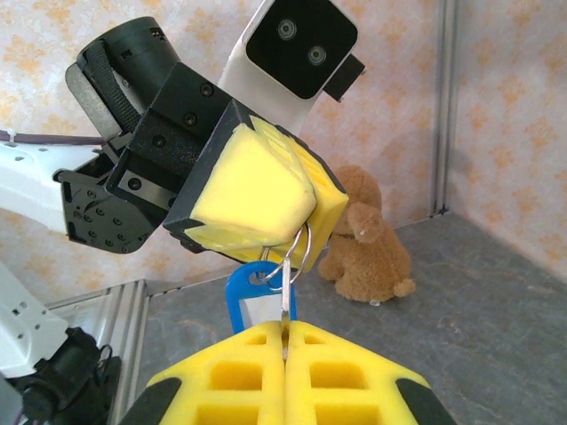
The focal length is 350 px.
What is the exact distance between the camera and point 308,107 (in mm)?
178

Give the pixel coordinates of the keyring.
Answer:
[300,254]

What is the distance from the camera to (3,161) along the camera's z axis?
0.847 ft

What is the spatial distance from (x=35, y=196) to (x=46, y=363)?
250 mm

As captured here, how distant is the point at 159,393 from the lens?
0.201 ft

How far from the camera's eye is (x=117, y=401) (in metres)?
0.507

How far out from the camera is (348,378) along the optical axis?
0.243ft

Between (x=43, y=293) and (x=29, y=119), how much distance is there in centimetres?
36.6

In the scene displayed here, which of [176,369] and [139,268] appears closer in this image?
[176,369]

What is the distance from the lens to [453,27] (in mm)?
672

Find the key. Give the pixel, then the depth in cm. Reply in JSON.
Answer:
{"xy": [286, 306], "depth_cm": 9.1}

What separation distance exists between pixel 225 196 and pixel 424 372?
1.569 ft

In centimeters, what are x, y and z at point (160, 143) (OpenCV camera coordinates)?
(-5.5, -3.1, 15.6)

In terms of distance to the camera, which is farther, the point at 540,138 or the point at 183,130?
the point at 540,138

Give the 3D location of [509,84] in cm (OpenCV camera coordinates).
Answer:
(40.1, -22.8, 60.4)

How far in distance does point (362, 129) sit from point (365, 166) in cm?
8.7

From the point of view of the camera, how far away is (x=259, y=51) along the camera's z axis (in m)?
0.161

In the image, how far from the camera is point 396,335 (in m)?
0.532

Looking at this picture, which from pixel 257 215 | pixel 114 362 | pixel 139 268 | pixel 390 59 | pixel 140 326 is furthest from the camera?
pixel 139 268
